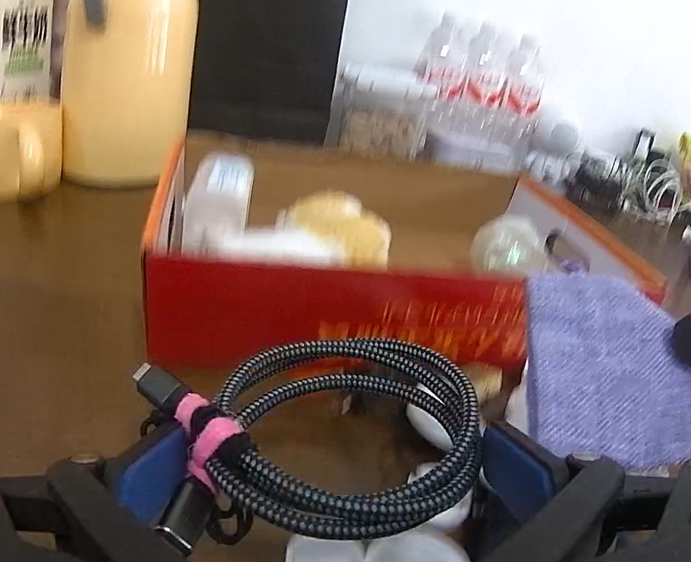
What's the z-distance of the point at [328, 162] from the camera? 18.4 inches
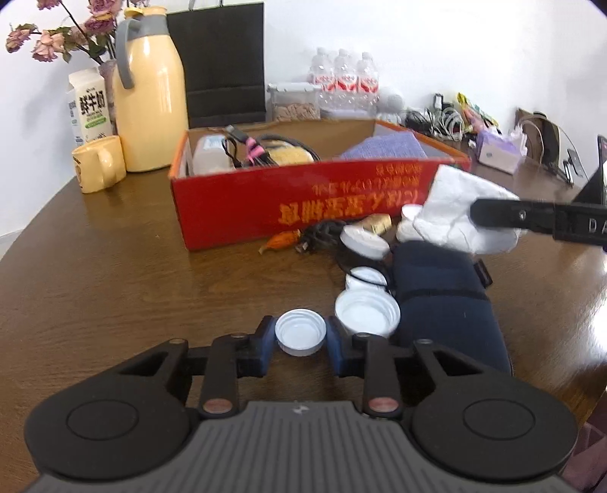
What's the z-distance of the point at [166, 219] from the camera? 11.7 inches
